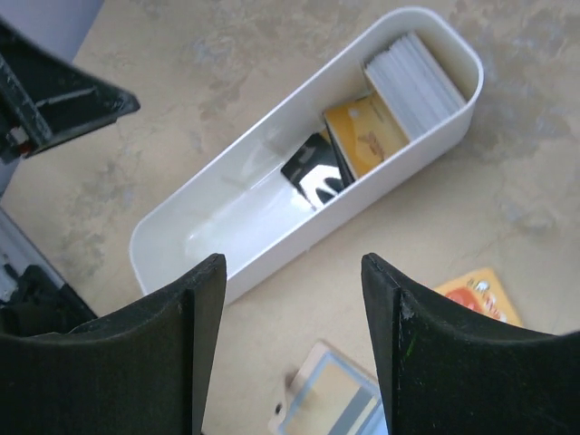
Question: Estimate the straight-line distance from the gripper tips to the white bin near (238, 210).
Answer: 25.3 centimeters.

